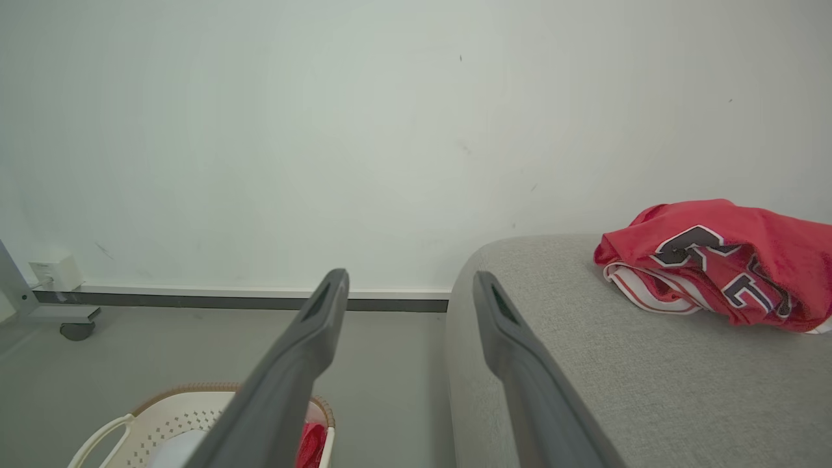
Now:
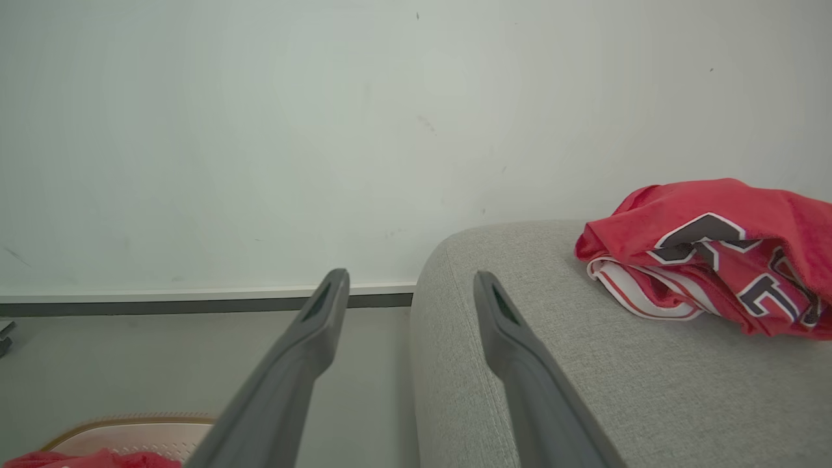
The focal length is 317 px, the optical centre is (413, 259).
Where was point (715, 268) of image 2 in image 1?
[704, 269]
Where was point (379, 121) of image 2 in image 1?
[424, 145]
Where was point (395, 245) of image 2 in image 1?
[432, 254]
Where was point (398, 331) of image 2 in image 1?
[432, 333]
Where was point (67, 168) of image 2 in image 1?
[160, 179]
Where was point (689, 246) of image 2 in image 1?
[684, 252]
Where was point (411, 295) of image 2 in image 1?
[447, 301]
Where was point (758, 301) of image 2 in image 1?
[737, 295]
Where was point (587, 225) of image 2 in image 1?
[604, 236]
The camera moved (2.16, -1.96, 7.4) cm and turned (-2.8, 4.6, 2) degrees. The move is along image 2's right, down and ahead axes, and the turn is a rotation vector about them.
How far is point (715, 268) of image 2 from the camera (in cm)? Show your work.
In image 1: (704, 269)
Lens distortion: too large to triangulate
Depth: about 20.7 cm
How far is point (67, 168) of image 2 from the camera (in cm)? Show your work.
In image 1: (160, 179)
Lens distortion: too large to triangulate
Depth: about 56.1 cm
